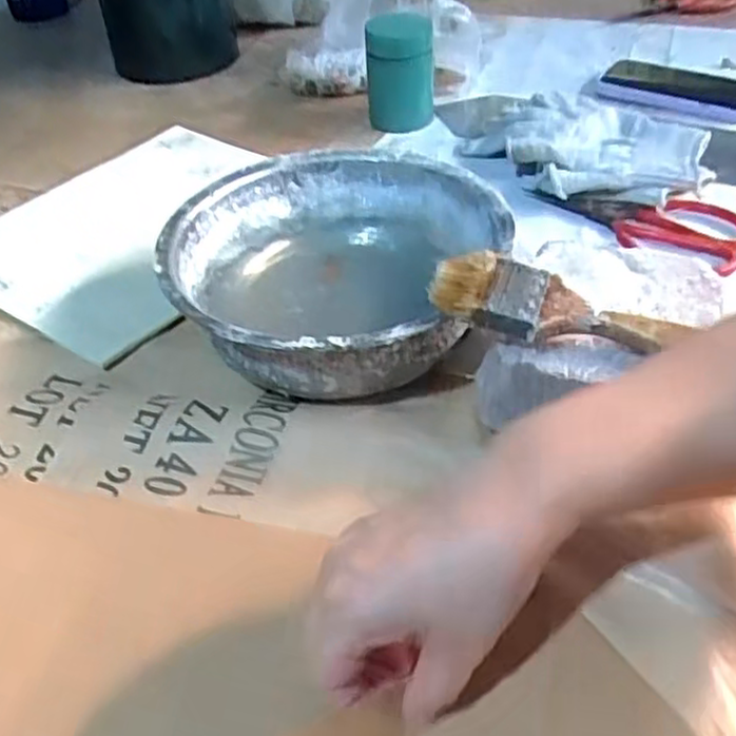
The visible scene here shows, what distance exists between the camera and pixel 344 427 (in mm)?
463

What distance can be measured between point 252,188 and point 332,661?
1.211 feet

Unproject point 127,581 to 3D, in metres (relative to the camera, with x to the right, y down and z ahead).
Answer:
(-0.122, 0.108, 0.396)

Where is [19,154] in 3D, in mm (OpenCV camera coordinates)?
(-351, -215, 788)

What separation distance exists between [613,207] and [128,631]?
0.475 meters

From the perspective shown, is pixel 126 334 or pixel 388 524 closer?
pixel 388 524

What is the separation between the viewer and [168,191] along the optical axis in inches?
27.74

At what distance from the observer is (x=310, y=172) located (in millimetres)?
581

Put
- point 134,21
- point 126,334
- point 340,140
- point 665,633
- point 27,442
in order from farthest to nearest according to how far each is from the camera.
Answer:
point 134,21, point 340,140, point 126,334, point 27,442, point 665,633

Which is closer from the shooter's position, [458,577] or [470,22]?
[458,577]

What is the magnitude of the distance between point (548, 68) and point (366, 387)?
60.6 centimetres

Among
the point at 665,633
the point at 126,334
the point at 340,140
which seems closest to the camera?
the point at 665,633

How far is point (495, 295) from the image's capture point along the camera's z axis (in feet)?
1.344

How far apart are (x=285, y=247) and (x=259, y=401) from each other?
0.429 feet

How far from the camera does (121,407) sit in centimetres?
49.0

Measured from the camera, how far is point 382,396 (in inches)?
18.84

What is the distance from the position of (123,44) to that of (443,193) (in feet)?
1.845

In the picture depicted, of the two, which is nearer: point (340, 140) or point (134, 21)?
point (340, 140)

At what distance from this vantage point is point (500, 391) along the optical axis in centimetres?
42.3

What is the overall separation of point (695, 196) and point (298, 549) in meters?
0.442

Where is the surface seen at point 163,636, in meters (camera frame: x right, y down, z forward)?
(-0.096, 0.127, 0.370)

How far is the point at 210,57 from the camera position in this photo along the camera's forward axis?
0.959m

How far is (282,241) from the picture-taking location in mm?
562
